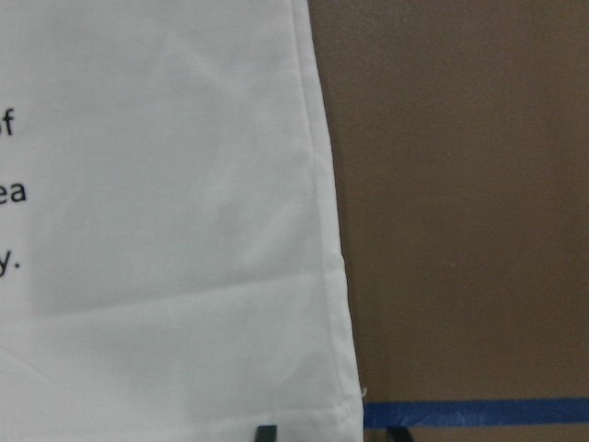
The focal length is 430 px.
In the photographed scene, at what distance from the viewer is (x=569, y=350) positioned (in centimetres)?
15.8

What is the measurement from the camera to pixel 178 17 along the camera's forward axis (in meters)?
0.145

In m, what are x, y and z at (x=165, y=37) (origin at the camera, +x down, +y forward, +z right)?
(-0.062, 0.145, -0.044)

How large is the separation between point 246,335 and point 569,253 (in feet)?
0.400

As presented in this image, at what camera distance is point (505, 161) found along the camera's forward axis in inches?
6.06

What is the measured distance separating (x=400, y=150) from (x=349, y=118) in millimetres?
22

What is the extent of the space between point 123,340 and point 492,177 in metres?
0.144

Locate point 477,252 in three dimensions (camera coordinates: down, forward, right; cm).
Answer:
(1.2, 15.5, 6.6)

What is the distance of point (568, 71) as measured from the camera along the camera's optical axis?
0.505 feet

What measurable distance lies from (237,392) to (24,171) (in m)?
0.106

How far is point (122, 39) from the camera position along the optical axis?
14.4cm

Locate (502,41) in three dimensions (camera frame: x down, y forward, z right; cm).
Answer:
(-6.4, 15.2, 7.4)

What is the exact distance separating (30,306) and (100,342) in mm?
27

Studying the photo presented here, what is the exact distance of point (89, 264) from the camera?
147mm

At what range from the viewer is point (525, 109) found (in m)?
0.154

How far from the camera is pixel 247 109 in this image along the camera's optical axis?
14.7cm

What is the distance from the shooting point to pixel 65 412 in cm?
14.9

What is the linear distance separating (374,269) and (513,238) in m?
0.052
